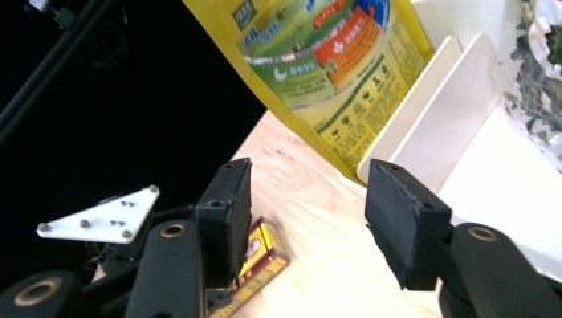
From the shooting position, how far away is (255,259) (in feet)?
0.957

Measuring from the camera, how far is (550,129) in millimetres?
160

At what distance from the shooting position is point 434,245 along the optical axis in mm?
71

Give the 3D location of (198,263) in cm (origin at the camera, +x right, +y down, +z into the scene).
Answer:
(-1.7, 2.1, 5.8)

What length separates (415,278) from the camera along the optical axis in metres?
0.075

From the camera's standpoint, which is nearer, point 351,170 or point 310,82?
point 310,82

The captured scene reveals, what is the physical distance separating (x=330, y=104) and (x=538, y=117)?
120 millimetres

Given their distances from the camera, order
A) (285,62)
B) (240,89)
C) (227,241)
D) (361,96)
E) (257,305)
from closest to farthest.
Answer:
(227,241)
(285,62)
(361,96)
(257,305)
(240,89)

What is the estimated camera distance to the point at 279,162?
0.400 m

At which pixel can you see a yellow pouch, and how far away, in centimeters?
[332,60], 18.3 centimeters

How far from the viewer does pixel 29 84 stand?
0.737m

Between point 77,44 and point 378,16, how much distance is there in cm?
85.1

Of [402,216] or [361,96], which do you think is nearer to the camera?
[402,216]

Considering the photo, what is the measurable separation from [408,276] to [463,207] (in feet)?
0.519

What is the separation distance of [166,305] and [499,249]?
0.067m

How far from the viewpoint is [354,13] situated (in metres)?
0.184

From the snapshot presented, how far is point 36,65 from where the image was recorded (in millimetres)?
755

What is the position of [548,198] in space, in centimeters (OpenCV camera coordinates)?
(16.0, 2.4, 17.2)
